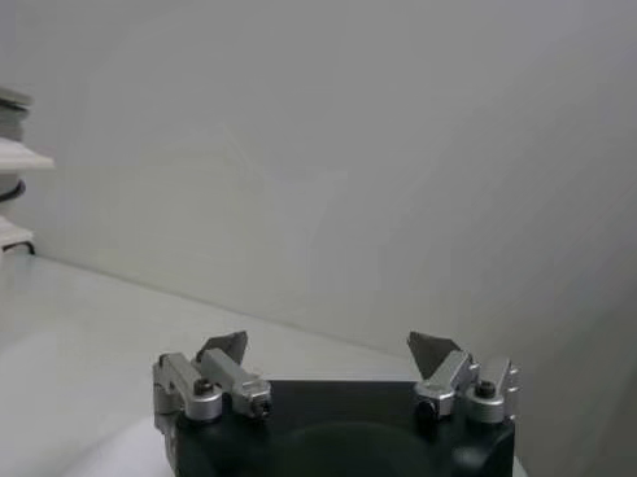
Depth to point 226,310, please.
A: 0.232 metres
B: 0.376 metres
C: 0.609 metres
-> C
How far is point 585,301 from where the picture was taken?
A: 0.561 metres
B: 0.298 metres
C: 0.158 metres
D: 1.055 metres
-> A
Distance from point 404,60 to point 437,131?
A: 0.045 metres
B: 0.098 metres
-> B
Verify: point 254,384 has smaller depth from the camera than point 393,358.
A: Yes
B: No
-> A
